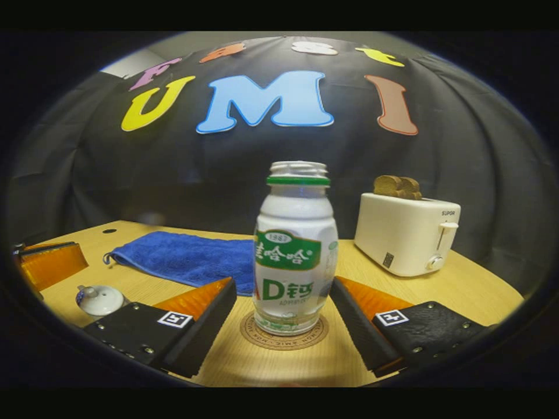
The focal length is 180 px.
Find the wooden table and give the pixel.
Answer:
(456, 291)

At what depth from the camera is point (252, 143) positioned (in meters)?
0.431

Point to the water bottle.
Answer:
(296, 250)

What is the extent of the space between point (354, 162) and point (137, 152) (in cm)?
77.9

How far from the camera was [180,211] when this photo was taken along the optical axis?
1.669ft

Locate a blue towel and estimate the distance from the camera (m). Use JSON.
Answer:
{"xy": [183, 257], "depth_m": 0.253}

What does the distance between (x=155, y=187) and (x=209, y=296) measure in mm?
585

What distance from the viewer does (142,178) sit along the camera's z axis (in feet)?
1.653

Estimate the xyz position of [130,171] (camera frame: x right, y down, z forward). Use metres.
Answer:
(-0.611, -0.200, 0.502)

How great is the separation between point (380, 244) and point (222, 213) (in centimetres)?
41.6

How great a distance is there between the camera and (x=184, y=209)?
505 millimetres

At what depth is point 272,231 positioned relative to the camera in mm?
102

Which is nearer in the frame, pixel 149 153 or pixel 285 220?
pixel 285 220

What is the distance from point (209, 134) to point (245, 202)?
0.257 m

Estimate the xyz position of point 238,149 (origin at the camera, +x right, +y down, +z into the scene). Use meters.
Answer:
(-0.107, -0.185, 0.438)

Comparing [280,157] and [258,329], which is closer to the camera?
[258,329]

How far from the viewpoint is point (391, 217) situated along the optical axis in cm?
26.6

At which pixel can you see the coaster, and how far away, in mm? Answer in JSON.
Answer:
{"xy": [284, 339], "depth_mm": 125}

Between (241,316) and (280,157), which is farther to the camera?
(280,157)

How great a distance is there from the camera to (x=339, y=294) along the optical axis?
11.3 cm

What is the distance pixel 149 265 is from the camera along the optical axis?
227mm
